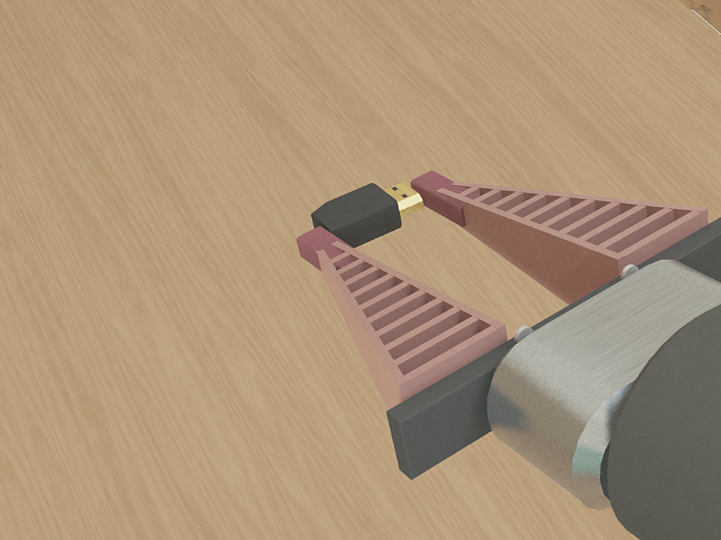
Q: Need depth of the plug at (367,212) from the camera.
A: Estimated at 36.7 cm.
Q: I'd like to know the distance between pixel (399,454) and the plug at (367,212).
A: Roughly 10.1 cm in a straight line.
Q: So is pixel (379,368) further from the camera than 20 cm, would you say? Reply YES or NO.
A: YES
Q: How far off is pixel (716,516) from whoever took this picture?
A: It's roughly 23.3 cm from the lens.
